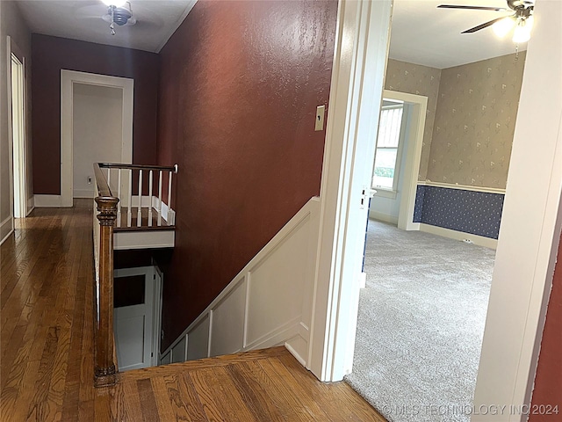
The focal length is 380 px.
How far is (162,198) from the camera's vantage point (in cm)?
571

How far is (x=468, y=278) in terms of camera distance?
11.7ft

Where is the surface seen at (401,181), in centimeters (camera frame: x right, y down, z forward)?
(221, -54, 696)

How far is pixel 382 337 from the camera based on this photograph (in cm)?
227

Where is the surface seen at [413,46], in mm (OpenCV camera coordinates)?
(1714, -2136, 4922)

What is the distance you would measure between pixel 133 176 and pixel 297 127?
16.4ft

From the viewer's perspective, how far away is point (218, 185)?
3.29m

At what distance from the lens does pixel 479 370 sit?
3.37 feet

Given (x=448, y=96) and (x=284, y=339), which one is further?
(x=448, y=96)

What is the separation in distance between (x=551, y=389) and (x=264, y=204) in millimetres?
1762

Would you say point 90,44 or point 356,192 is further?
point 90,44

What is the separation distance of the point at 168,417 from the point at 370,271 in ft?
8.33

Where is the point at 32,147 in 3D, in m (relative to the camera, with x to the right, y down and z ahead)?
(-3.69, -0.95, 5.64)

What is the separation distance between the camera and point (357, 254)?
1.76 meters

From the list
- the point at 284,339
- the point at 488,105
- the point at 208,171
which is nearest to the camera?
the point at 284,339

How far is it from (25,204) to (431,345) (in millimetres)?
5020

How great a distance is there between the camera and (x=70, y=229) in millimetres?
4426

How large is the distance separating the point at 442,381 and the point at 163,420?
1280mm

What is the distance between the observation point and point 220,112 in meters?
3.25

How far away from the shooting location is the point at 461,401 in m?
1.67

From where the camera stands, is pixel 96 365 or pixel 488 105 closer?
pixel 96 365

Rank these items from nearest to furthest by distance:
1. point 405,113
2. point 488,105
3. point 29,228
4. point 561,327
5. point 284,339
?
point 561,327
point 284,339
point 29,228
point 488,105
point 405,113

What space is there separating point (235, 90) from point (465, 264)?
303 cm
